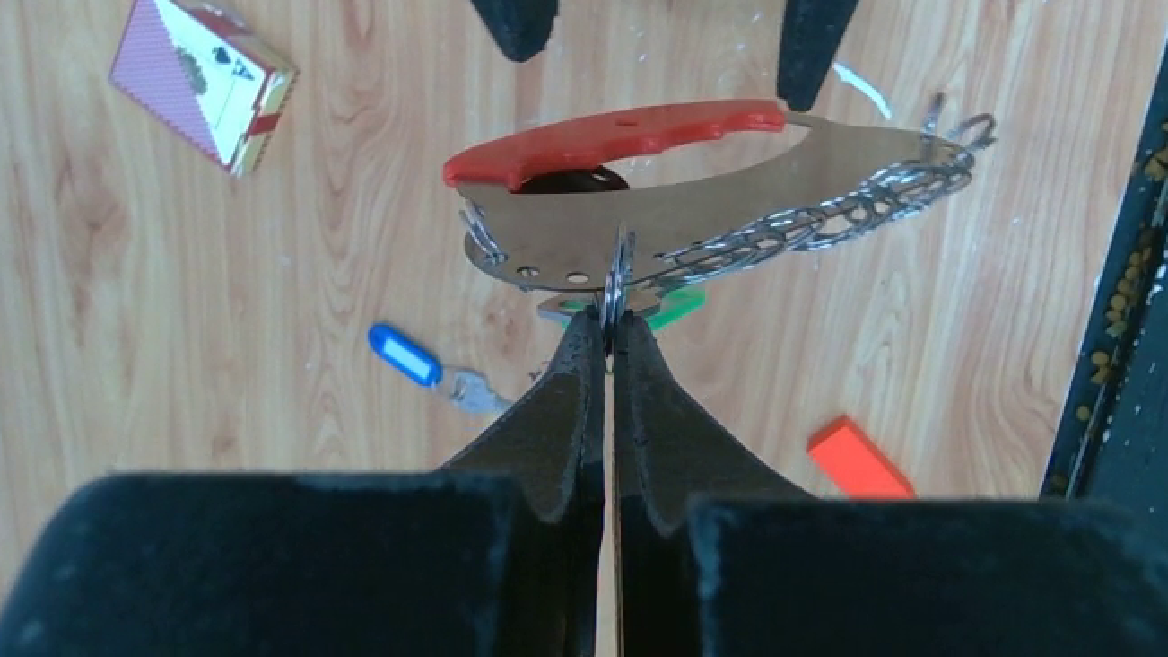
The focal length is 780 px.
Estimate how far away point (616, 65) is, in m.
0.364
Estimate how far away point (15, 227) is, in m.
0.499
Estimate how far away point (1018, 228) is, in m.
0.334
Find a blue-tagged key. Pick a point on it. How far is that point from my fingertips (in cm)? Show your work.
Where the fingertips would meet: pixel (611, 325), depth ≈ 14.9 cm
Blue-tagged key: pixel (395, 347), depth ≈ 43.0 cm
Ahead = object depth - fingertip depth = 43.0 - 14.9 = 28.1 cm
Right of the fingertips ≈ -12.2 cm
Down from the fingertips ≈ 4.6 cm
Distance = √(ahead² + right² + down²) = √(28.1² + (-12.2)² + 4.6²) = 31.0 cm
